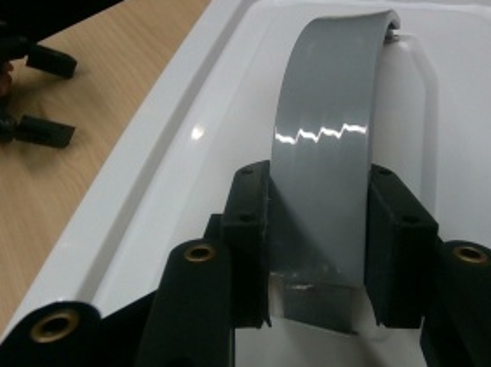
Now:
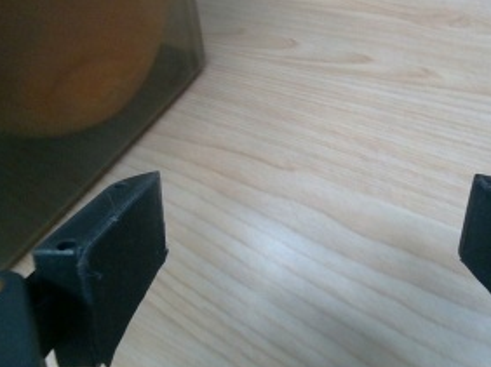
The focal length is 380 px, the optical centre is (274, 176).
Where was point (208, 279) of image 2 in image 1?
out of view
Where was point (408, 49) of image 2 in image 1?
out of view
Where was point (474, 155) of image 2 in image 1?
out of view
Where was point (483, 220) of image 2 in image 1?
on the gripper
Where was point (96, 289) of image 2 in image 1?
on the gripper
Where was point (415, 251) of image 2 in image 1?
out of view
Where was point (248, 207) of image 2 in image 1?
out of view
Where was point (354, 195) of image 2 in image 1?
out of view
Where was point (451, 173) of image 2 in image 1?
out of view
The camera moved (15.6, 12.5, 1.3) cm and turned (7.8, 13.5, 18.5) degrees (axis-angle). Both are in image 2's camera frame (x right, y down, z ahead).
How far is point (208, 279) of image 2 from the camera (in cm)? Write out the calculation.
Match in image 1: out of view, so can't triangulate
Depth ≈ 14.7 cm
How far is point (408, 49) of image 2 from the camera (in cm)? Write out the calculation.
Match in image 1: out of view, so can't triangulate
Depth ≈ 22.7 cm
